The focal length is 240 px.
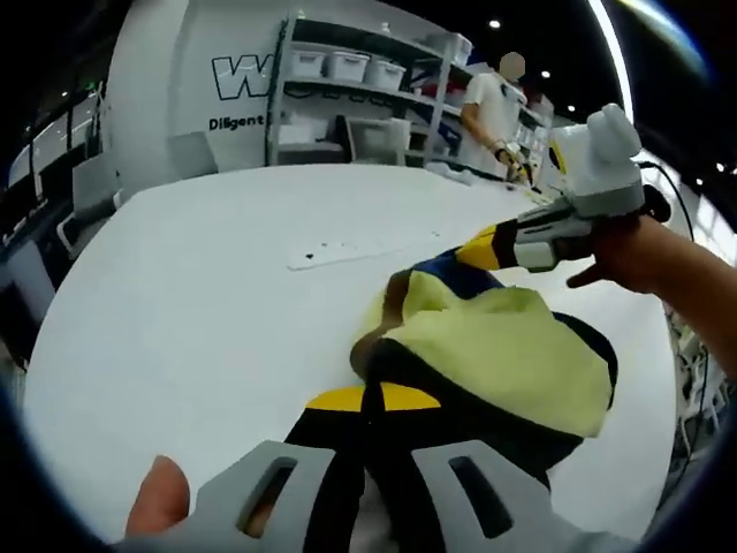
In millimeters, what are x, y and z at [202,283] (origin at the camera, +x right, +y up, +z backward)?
(-196, -9, -231)

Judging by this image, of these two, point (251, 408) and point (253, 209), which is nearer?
point (251, 408)

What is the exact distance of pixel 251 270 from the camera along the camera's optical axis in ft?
0.869

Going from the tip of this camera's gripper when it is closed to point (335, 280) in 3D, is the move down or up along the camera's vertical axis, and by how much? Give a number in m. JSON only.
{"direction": "up", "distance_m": 0.046}

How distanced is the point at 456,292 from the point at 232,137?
241.6 cm

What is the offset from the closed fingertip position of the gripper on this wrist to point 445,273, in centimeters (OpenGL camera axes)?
(6.6, 5.3, -8.7)

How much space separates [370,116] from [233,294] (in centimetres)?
273.1

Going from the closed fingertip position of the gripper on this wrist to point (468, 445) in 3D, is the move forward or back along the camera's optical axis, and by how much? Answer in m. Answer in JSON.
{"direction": "back", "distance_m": 0.067}

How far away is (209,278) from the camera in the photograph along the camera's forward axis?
0.240m

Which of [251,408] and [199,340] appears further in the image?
[199,340]

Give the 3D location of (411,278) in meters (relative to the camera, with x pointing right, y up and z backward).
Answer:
(0.032, -0.002, -0.208)

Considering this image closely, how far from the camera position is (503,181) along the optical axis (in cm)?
131.8

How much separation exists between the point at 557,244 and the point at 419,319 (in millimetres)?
117

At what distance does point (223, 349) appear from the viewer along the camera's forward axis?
0.568 feet

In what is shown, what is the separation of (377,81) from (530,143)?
9.974 ft

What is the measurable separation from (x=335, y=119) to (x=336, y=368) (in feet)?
8.561

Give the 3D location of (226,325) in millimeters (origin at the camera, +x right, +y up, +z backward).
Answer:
(-136, -45, -194)

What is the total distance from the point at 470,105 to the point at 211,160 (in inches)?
69.64

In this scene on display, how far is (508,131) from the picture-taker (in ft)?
3.781

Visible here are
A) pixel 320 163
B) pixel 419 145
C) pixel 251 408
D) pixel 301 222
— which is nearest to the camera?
pixel 251 408

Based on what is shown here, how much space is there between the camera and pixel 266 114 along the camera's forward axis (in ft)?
5.781

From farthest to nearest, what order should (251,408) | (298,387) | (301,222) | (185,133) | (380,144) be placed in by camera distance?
1. (185,133)
2. (380,144)
3. (301,222)
4. (298,387)
5. (251,408)

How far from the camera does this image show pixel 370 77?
61.50 inches

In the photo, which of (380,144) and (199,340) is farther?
(380,144)

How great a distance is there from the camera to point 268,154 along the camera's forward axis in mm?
1995

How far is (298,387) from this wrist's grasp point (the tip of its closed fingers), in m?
0.073

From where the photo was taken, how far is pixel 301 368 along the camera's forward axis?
17.7cm
